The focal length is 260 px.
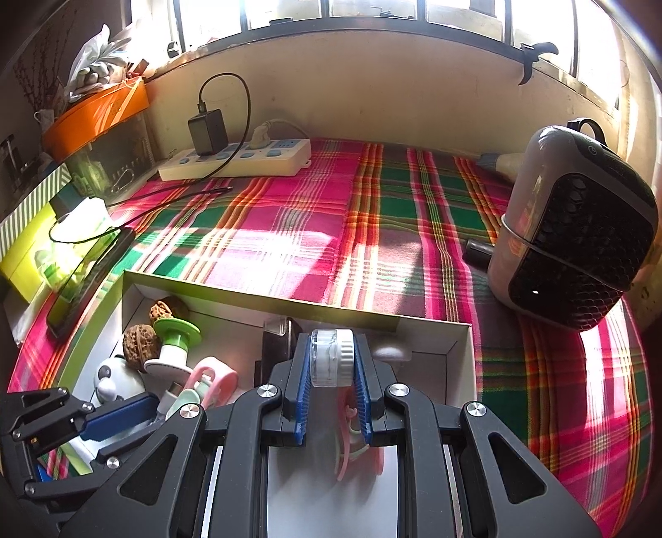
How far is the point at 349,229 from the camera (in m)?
0.220

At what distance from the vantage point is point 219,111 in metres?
0.296

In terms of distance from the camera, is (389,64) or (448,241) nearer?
(448,241)

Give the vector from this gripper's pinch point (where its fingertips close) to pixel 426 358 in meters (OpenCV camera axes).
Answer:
(0.056, 0.011, 0.007)

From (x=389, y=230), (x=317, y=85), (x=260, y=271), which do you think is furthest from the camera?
(x=317, y=85)

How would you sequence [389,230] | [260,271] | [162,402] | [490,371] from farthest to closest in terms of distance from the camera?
[389,230]
[260,271]
[490,371]
[162,402]

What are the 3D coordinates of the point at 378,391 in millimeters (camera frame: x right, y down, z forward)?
(17, 38, 79)

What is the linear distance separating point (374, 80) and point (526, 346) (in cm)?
38.1

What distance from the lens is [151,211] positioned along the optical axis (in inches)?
10.03

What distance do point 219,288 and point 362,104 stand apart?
1.153 ft

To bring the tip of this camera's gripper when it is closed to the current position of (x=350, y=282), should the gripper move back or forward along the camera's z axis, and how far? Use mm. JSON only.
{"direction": "forward", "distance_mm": 52}

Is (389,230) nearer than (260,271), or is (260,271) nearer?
(260,271)

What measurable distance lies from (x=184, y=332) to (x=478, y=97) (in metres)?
0.450

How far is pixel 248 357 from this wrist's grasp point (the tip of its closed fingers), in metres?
0.053

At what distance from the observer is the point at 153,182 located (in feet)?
1.170

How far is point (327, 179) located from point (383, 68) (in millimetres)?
207

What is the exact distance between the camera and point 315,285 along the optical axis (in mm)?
180

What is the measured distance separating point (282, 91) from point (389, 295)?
37.0 centimetres

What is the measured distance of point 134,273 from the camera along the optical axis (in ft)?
0.507

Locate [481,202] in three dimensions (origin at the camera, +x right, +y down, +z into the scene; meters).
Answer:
(0.180, -0.088, 0.252)

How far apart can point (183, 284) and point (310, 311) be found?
0.086 meters

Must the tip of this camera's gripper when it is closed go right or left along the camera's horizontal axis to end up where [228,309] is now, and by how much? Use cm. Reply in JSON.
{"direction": "left", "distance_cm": 6.3}

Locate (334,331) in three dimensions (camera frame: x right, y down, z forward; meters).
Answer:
(0.003, 0.025, 0.115)

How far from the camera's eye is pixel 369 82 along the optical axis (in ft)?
0.966

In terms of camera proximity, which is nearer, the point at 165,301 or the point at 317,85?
the point at 165,301

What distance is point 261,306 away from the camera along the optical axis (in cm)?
13.7

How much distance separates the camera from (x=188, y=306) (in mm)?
160
